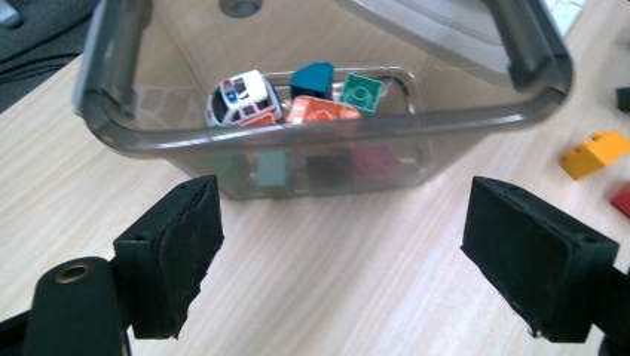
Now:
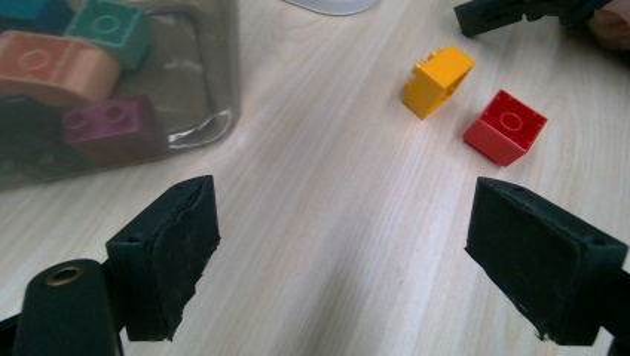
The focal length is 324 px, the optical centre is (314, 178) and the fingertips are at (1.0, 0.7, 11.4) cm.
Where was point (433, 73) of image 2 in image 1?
[598, 153]
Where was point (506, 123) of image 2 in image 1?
out of view
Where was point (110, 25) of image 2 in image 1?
[363, 94]
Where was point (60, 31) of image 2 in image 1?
[330, 98]
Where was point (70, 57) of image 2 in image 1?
[342, 116]
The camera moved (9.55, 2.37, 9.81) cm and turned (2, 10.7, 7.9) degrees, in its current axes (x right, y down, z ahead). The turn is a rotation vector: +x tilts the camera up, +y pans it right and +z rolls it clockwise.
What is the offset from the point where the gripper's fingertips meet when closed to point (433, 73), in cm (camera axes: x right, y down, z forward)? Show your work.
Same point in image 1: (598, 153)
Lens distortion: small
Corrected for the turn = (598, 153) rotated by (-2, -10.7, -7.9) degrees = (500, 137)
Parallax in x = 500 − 433 = 67 px
Pixels from centre = 500 − 314 = 186 px
Depth = (focal length × move right − pixels from centre × move ahead) / parallax = (324 × 9.55 − 186 × 9.81) / 67 = (3094.2 − 1824.66) / 67 = 1269.54 / 67 = 18.9 cm
Right of the camera = (x − centre x) × depth / focal length = (433 − 314) × 18.9 / 324 = 6.9 cm
Down from the camera = (y − centre y) × depth / focal length = (73 − 178) × 18.9 / 324 = -6.1 cm
Offset = (right, down, depth) − fingertips = (6.9, -6.1, 18.9) − (1.0, 0.7, 11.4) = (5.9, -6.8, 7.5) cm
If I closed now, would that point be between the fingertips? no
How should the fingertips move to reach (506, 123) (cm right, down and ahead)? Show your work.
Same point in image 1: out of view, so can't triangulate
Depth ≈ 19.4 cm
Right of the camera = (x − centre x) × depth / focal length = (506 − 314) × 19.4 / 324 = 11.5 cm
Down from the camera = (y − centre y) × depth / focal length = (123 − 178) × 19.4 / 324 = -3.3 cm
Offset = (right, down, depth) − fingertips = (11.5, -3.3, 19.4) − (1.0, 0.7, 11.4) = (10.5, -4.0, 8.0) cm
If I closed now, would that point be between the fingertips? no
